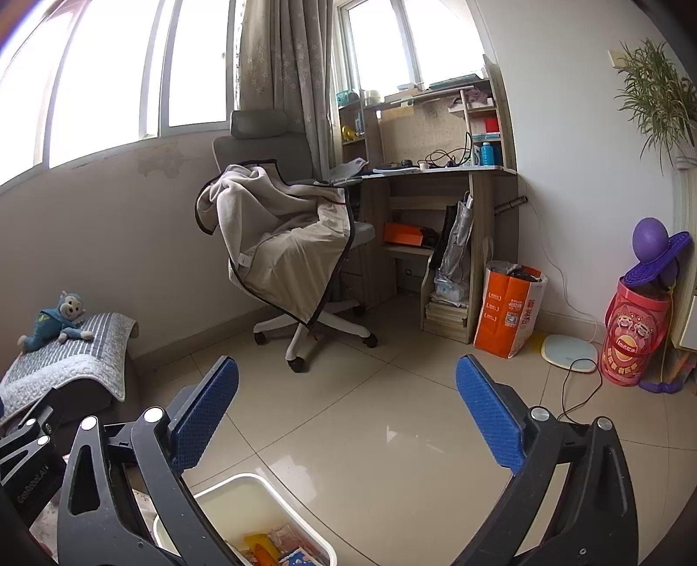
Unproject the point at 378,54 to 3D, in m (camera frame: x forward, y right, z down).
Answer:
(1.307, 0.198, -1.551)

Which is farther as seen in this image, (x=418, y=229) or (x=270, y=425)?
(x=418, y=229)

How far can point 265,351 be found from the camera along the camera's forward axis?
1.14 m

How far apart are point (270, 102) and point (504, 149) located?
45.62 inches

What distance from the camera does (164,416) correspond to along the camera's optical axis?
0.06 metres

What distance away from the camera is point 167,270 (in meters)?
1.03

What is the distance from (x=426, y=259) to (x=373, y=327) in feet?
1.81

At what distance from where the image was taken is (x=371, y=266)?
1428 millimetres

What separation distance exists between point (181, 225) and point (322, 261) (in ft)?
2.44

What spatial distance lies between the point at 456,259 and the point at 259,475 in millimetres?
938

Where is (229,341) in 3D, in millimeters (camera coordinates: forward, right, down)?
(1250, -606, 285)

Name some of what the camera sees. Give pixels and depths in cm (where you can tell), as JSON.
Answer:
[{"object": "bin", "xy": [275, 499], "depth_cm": 27.8}, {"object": "red canister", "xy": [633, 335]}, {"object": "tiled floor", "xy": [370, 417], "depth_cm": 74.3}, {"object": "orange paper bag", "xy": [507, 311], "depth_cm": 84.9}]

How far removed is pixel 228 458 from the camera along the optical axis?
596 mm

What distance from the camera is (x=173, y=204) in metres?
0.99

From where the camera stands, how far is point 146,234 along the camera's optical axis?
923mm

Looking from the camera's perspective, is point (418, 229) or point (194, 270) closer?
point (194, 270)

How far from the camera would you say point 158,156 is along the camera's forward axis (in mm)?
882

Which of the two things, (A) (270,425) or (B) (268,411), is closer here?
(A) (270,425)
